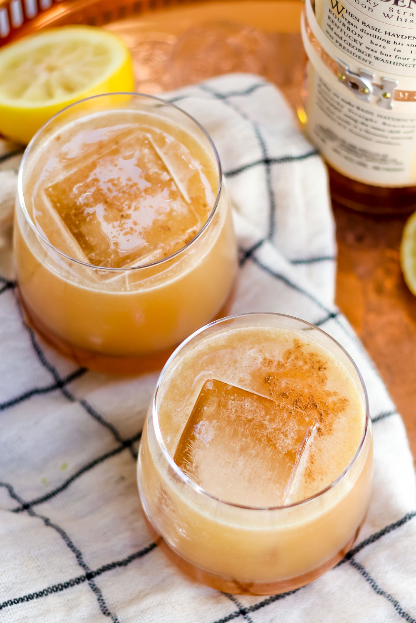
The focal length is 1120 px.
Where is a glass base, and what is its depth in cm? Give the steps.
Location: (240, 585)
Endpoints: (165, 555), (333, 566)
Span in the image = √((333 − 165)² + (566 − 555)²) = 168 px
Real span ≈ 6.8 cm
Distance = focal length × real span ÷ span in the image = 1120 × 6.8 ÷ 168 = 45.3 cm
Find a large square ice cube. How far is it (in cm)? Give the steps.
Location: (125, 206)
Endpoints: (46, 187), (202, 224)
Span in the image = √((202 − 46)² + (224 − 187)²) = 160 px
Real span ≈ 6.6 cm
Distance = focal length × real span ÷ span in the image = 1120 × 6.6 ÷ 160 = 46.2 cm
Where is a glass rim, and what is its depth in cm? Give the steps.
Location: (198, 487)
Endpoints: (148, 416), (370, 420)
Span in the image = √((370 − 148)² + (420 − 416)²) = 222 px
Real span ≈ 8.1 cm
Distance = focal length × real span ÷ span in the image = 1120 × 8.1 ÷ 222 = 40.9 cm
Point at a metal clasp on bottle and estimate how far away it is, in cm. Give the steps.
Location: (367, 85)
Endpoints: (338, 70), (392, 98)
Span in the image = √((392 − 338)² + (98 − 70)²) = 61 px
Real span ≈ 2.7 cm
Distance = focal length × real span ÷ span in the image = 1120 × 2.7 ÷ 61 = 49.6 cm
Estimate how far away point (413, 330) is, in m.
0.56
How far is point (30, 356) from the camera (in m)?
0.52
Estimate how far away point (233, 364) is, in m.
0.44
